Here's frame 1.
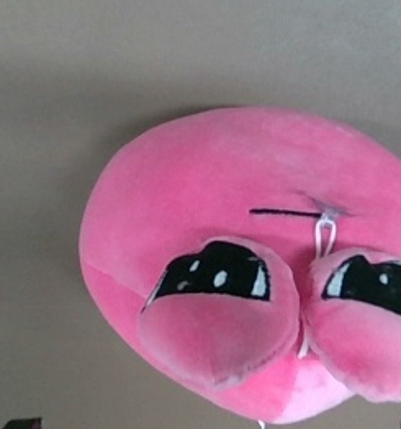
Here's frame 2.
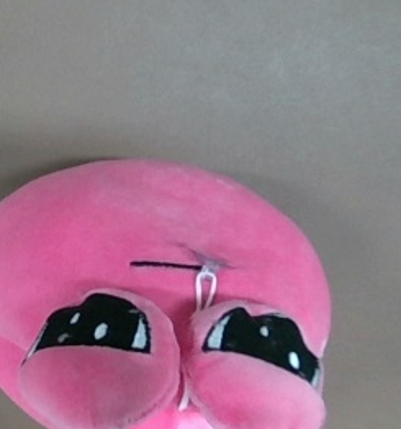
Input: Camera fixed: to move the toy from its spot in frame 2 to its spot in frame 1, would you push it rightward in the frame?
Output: yes
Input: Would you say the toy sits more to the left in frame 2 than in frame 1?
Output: yes
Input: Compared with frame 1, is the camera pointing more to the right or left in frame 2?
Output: right
